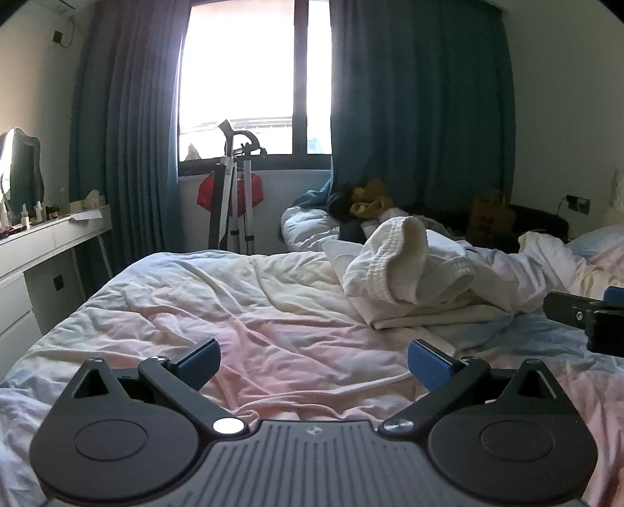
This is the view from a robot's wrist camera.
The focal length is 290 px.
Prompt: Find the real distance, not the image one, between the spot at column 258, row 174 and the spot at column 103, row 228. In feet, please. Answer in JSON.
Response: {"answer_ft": 3.4}

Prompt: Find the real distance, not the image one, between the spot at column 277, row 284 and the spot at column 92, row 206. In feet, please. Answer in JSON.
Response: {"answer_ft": 5.1}

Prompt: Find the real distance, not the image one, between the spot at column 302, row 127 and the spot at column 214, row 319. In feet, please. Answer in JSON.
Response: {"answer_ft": 5.5}

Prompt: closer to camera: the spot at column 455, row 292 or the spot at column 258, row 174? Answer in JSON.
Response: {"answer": "spot at column 455, row 292"}

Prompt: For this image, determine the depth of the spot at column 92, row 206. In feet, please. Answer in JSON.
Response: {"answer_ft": 4.5}

